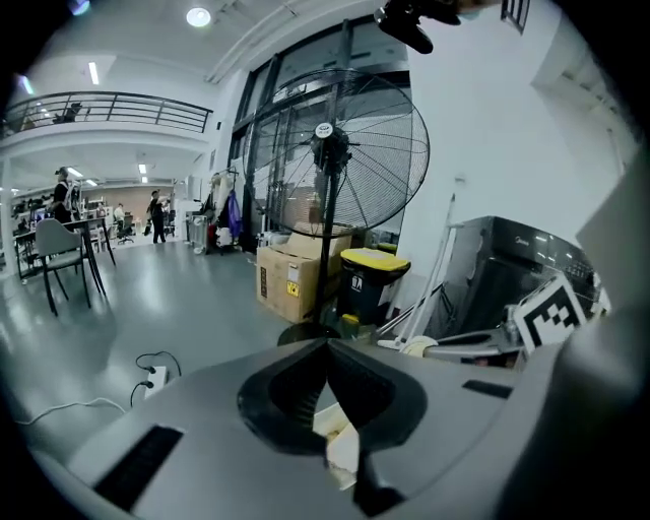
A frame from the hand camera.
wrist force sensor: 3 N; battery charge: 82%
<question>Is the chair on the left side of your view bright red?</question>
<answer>No, the chair on the left is grey.</answer>
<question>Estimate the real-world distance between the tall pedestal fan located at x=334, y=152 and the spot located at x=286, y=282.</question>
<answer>79.3 cm</answer>
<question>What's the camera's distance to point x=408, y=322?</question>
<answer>74.4 cm</answer>
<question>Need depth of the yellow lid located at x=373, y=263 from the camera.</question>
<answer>88.3 cm</answer>
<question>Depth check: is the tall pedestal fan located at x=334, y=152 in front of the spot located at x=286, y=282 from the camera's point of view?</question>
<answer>yes</answer>
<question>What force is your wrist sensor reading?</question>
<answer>My wrist sensor is reading 3 N.</answer>
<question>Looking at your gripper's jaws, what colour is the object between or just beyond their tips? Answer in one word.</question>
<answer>White</answer>
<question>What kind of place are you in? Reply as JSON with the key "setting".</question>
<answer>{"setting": "open-plan office or workshop"}</answer>
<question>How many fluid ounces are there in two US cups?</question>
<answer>There are 16 US fluid ounces in two US cups.</answer>
